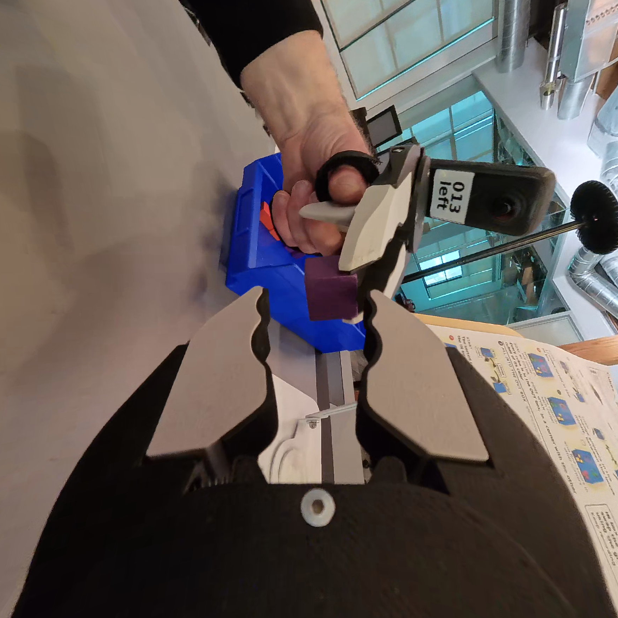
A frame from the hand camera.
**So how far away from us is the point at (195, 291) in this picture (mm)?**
The depth is 305 mm.

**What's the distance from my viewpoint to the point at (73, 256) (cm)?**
I'd say 21.0 cm.

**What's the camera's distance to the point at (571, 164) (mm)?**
Approximately 2812 mm.

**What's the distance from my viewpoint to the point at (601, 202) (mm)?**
1399 mm, roughly.

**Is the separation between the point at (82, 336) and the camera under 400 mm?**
yes

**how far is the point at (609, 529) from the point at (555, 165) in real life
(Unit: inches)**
152.8 in or so.

